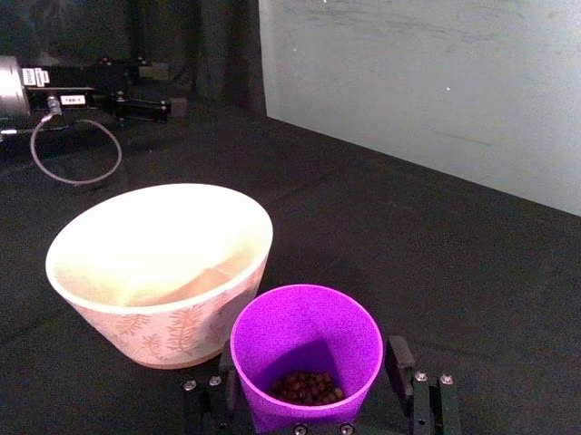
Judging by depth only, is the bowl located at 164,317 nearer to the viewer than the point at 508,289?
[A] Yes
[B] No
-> A
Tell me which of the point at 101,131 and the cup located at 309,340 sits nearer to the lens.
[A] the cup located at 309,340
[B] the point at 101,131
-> A
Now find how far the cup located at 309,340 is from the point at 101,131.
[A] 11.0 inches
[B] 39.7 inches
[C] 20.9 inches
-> C
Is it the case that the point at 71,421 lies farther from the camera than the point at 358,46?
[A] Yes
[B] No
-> B
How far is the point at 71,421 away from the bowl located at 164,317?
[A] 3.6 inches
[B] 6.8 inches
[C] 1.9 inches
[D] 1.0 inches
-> A
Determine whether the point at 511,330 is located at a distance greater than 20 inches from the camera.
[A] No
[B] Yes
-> A
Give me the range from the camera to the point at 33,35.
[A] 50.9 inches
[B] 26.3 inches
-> B
